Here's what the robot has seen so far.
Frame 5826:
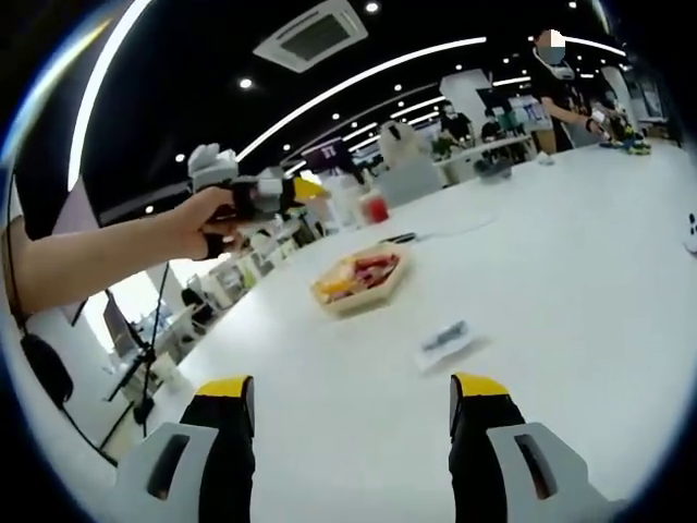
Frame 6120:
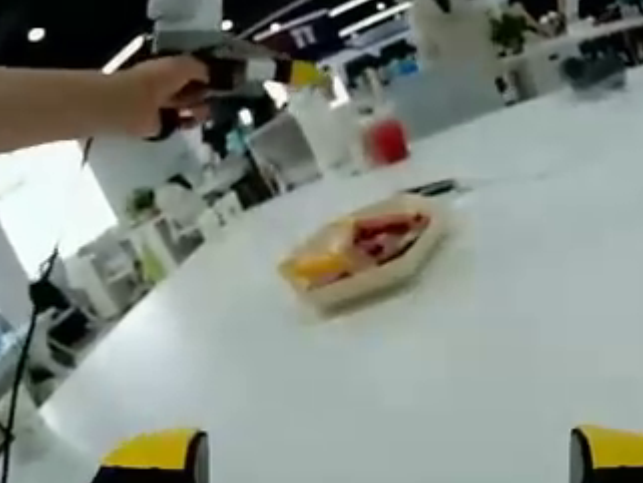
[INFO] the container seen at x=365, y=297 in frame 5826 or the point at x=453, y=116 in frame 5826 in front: The container seen at x=365, y=297 in frame 5826.
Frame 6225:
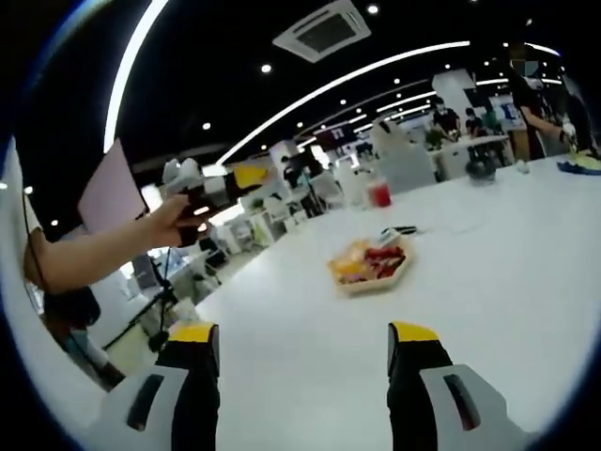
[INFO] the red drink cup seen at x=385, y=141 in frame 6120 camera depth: 0.92 m.
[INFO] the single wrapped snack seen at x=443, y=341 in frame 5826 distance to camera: 0.21 m.
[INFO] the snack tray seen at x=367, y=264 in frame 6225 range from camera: 0.44 m.
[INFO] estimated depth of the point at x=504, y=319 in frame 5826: 0.21 m.
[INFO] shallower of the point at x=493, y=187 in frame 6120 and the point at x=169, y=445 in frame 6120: The point at x=169, y=445 in frame 6120.
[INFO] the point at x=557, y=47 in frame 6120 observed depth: 2.23 m.
